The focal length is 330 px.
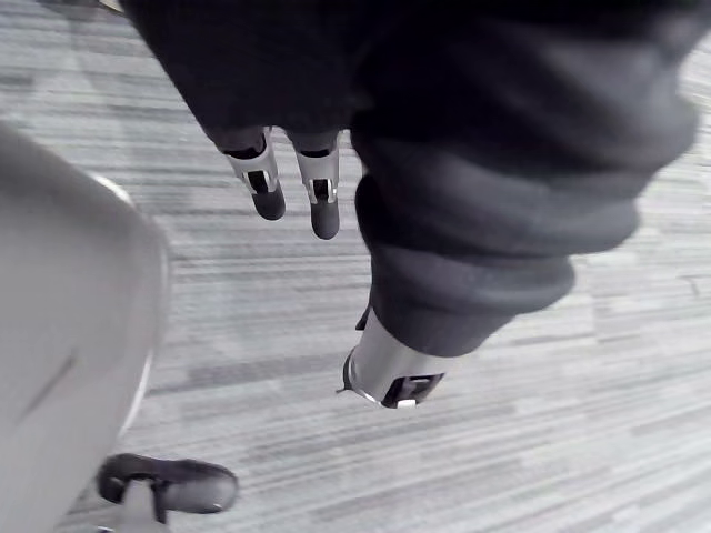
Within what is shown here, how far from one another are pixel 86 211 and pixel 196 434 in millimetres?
459

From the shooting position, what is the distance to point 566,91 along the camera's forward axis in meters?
0.048

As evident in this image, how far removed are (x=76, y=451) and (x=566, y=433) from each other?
85.5 cm

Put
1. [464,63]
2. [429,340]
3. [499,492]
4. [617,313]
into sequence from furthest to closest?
[617,313] → [499,492] → [429,340] → [464,63]

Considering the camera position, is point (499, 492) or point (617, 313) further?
point (617, 313)

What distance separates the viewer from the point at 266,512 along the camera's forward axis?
528 mm

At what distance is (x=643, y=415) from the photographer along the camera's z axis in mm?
823

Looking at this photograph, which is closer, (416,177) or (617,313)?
(416,177)

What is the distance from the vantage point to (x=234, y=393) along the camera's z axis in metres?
0.527

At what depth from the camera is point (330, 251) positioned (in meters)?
0.599

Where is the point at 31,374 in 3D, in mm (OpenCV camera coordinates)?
(-135, 38, 133)

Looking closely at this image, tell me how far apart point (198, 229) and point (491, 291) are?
21.51 inches

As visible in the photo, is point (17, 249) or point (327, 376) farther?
point (327, 376)

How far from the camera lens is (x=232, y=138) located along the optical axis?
111 millimetres

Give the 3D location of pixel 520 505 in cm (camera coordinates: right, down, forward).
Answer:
(31.2, 46.0, 68.3)

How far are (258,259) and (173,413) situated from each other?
0.263 m

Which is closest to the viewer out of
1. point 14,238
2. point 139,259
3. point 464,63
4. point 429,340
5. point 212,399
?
point 464,63

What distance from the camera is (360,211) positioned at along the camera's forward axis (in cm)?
8.0

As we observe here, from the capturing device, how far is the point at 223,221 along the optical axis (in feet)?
1.775

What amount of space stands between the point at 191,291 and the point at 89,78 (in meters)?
0.345

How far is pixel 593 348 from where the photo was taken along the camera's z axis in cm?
78.4

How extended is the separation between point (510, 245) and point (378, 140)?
0.110 feet

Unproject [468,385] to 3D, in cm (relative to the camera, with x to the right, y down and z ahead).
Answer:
(20.2, 21.1, 66.6)
